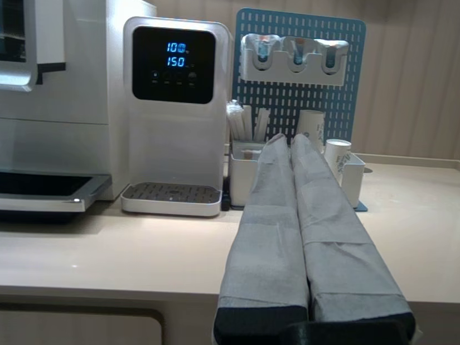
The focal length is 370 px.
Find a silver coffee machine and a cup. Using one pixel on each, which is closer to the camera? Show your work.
Silver coffee machine: at (18, 28), depth ~ 51.7 cm
Cup: at (310, 121), depth ~ 79.7 cm
Compare the depths: 51.7 < 79.7
Closer: silver coffee machine
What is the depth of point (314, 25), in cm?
79.6
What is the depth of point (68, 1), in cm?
60.2
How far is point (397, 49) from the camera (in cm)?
107.9
